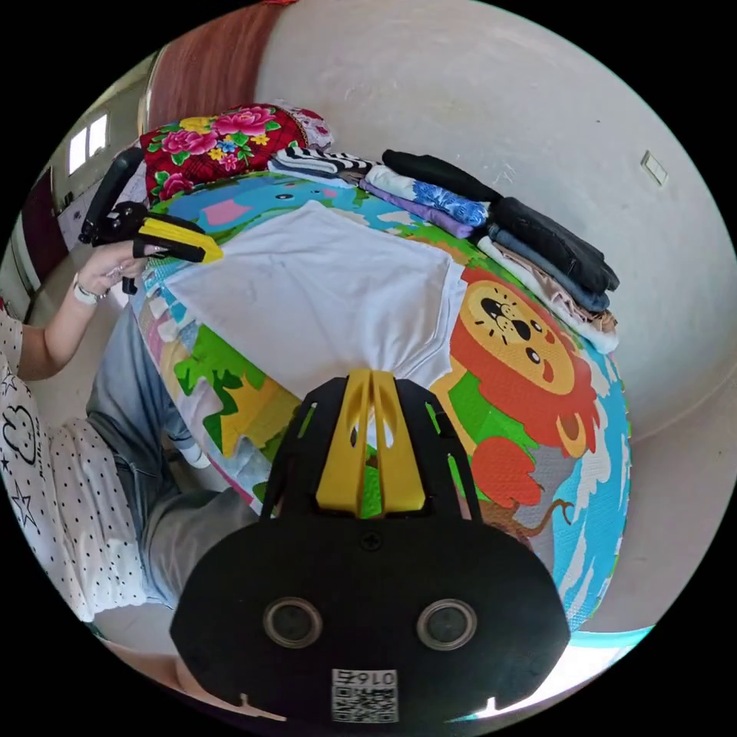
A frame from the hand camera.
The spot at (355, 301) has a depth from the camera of 25.4 centimetres.
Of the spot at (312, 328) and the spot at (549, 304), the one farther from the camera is the spot at (549, 304).
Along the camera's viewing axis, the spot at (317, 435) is 7.8 centimetres out.
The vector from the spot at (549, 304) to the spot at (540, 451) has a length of 43.6 centimetres.
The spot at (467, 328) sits 28.8 centimetres from the camera.
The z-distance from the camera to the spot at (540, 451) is 20.6 centimetres.
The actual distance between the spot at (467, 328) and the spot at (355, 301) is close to 16.3 centimetres.
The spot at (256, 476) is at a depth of 16.6 centimetres.
